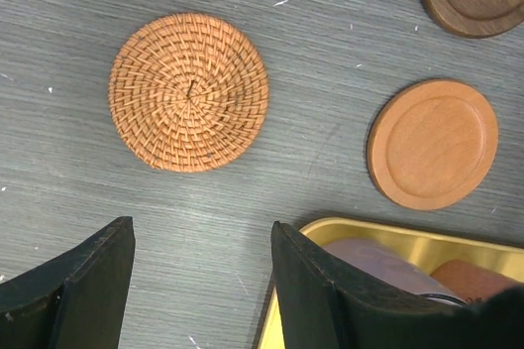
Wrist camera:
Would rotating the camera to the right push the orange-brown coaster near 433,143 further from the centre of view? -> No
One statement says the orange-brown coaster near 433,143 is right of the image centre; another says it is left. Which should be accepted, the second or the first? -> The first
